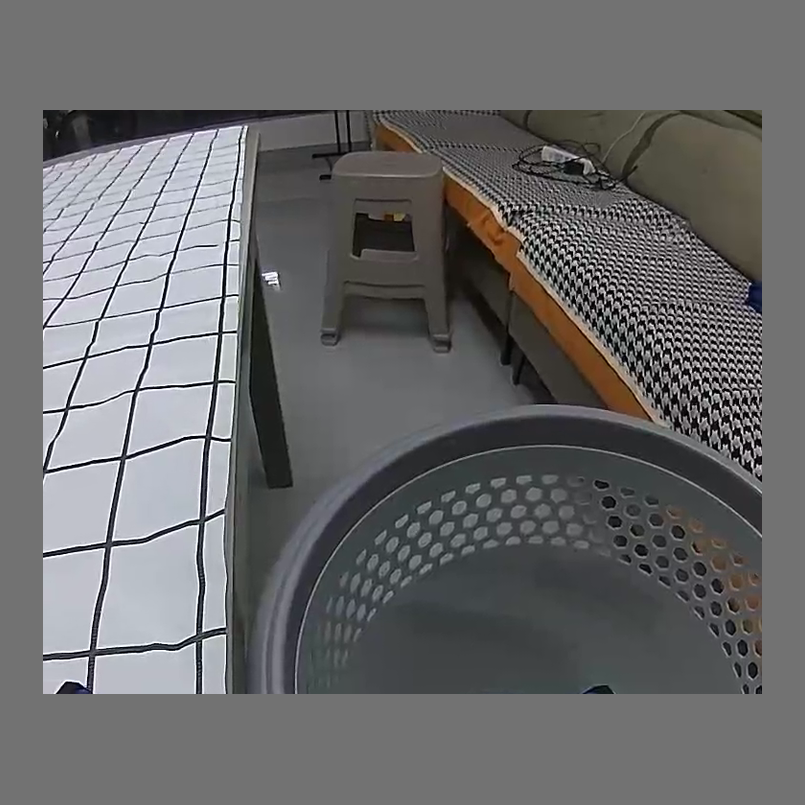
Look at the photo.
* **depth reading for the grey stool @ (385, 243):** 1.62 m
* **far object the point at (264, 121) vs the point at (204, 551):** the point at (264, 121)
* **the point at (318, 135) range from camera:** 3.47 m
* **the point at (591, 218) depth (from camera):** 1.33 m
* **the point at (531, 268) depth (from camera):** 1.19 m
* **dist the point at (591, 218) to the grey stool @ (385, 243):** 0.58 m
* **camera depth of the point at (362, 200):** 1.48 m
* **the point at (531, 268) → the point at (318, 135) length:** 2.80 m
